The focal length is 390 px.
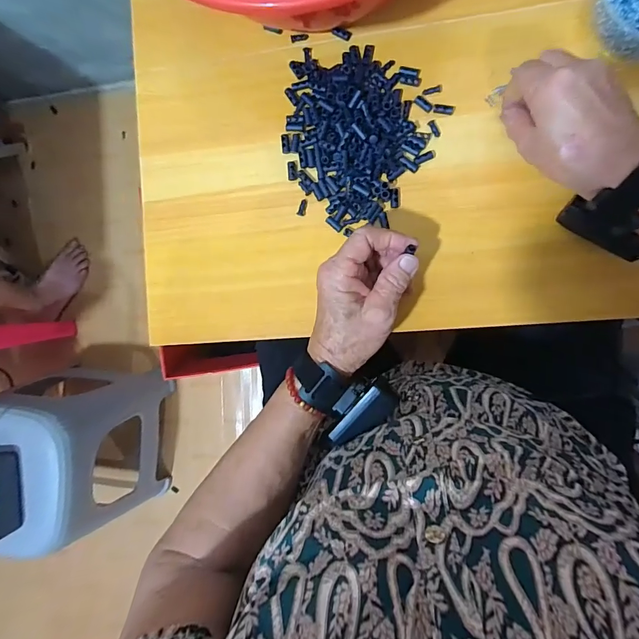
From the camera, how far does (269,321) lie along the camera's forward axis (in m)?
0.402

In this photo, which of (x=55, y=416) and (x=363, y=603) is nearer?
(x=363, y=603)

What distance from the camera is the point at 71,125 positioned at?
101.8 cm

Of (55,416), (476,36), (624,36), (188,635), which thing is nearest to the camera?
(188,635)

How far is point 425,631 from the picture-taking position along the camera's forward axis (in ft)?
0.665

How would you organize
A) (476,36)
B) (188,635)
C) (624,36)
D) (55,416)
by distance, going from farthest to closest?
(55,416), (476,36), (624,36), (188,635)

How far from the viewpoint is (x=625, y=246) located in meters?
0.306

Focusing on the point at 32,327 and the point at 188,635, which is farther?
the point at 32,327

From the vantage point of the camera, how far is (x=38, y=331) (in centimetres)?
99.7

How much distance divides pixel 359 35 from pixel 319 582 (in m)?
0.456

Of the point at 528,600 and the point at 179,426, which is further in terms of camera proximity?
the point at 179,426

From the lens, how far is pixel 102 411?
845 mm

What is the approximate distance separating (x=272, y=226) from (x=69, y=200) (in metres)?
0.927

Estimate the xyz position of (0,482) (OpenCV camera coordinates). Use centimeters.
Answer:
(-52.5, 26.3, 69.2)

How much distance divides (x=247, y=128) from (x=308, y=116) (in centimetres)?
6.5

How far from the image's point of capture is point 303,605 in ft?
0.737

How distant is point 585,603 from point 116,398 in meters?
0.902

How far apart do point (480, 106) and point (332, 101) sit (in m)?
0.142

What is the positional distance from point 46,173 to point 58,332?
412mm

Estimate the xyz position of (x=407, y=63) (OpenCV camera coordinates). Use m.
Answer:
(0.088, -0.255, 0.360)

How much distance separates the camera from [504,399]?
1.199 feet

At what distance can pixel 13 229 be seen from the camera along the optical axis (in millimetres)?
1075

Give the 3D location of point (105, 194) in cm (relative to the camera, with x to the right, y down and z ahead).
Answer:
(-54.5, -32.6, 99.4)
